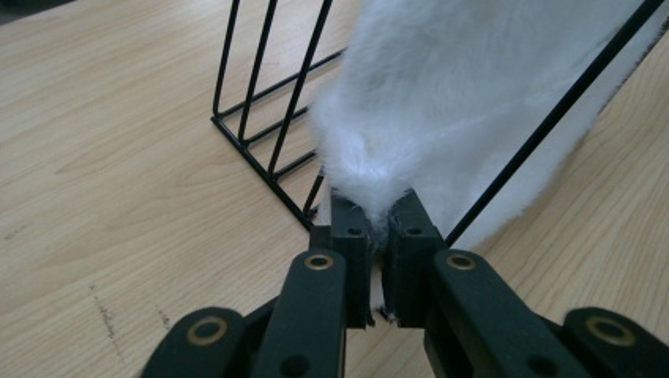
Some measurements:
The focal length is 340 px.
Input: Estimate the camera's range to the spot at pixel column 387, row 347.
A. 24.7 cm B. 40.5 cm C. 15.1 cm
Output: C.
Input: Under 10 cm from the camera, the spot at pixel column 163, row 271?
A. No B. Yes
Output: A.
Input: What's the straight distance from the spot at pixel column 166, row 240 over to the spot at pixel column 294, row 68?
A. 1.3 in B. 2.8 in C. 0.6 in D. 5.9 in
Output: D.
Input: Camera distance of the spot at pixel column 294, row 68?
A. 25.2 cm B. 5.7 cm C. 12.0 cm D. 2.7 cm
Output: A.
